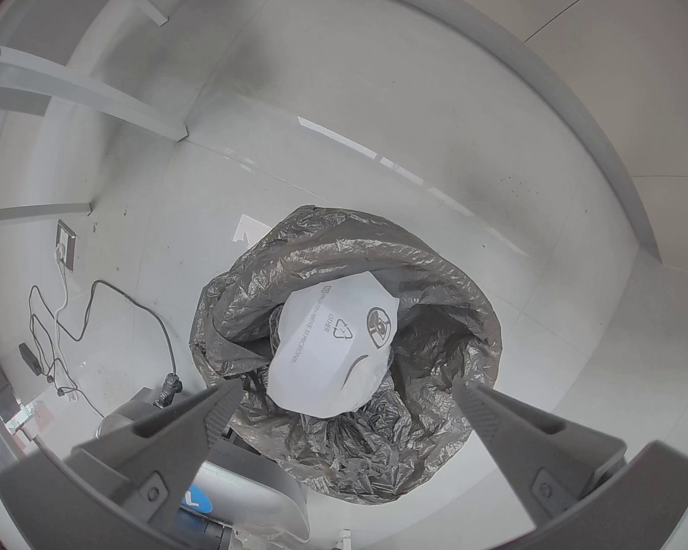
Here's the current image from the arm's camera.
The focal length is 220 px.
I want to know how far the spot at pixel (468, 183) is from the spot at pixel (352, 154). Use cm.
Roughly 21.5 cm
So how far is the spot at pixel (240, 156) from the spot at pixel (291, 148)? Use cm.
Roughly 9.1 cm
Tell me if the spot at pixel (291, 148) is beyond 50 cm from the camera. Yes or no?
No
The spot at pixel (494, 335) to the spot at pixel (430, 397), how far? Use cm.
Roughly 7.4 cm
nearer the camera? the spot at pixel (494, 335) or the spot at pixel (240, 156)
The spot at pixel (494, 335)
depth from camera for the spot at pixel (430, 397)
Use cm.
Roughly 16.8 cm
